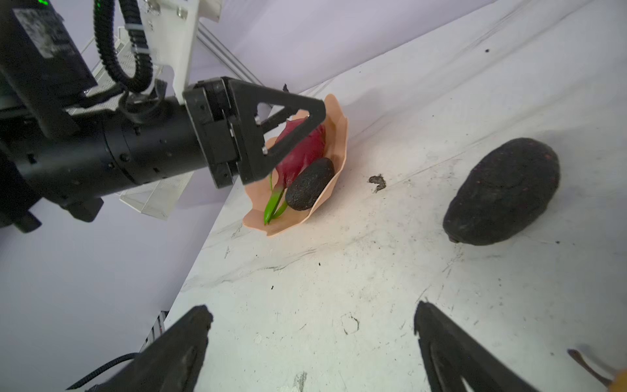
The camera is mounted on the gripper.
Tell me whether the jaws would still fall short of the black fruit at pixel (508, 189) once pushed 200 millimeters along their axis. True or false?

false

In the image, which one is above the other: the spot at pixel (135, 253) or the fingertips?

the spot at pixel (135, 253)

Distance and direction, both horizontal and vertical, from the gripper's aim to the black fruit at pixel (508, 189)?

right 146 millimeters / up 17 millimeters

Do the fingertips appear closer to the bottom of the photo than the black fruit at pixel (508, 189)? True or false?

true

